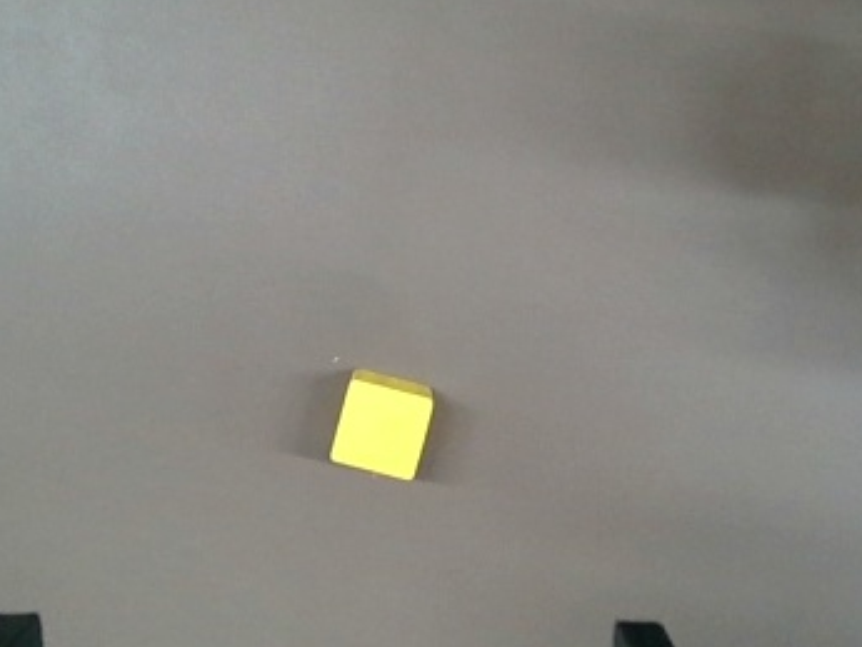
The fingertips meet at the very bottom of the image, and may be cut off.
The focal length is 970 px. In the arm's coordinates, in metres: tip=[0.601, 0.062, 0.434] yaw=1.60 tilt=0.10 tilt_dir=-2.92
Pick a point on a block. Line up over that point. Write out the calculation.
Block: pixel (383, 428)
Going straight down, the gripper lands at: (390, 379)
Offset right in the picture: about -0.004 m
Offset up in the picture: about -0.025 m
Picture right, in the arm's axes = (cos(yaw), sin(yaw)) = (cos(1.60), sin(1.60)) = (-0.029, 1.000)
Picture up, in the arm's axes = (-sin(yaw), cos(yaw)) = (-1.000, -0.029)
Move = offset right * picture right + offset up * picture up = -0.004 * (-0.029, 1.000) + (-0.025) * (-1.000, -0.029) = (0.025, -0.003) m
Goal = tip + move = (0.601, 0.062) + (0.025, -0.003) = (0.626, 0.059) m
Length of the move = sqrt(0.025^2 + (-0.003)^2) = 0.025 m
Lined up already (within 0.02 m)? 0.025 >= 0.02, so no
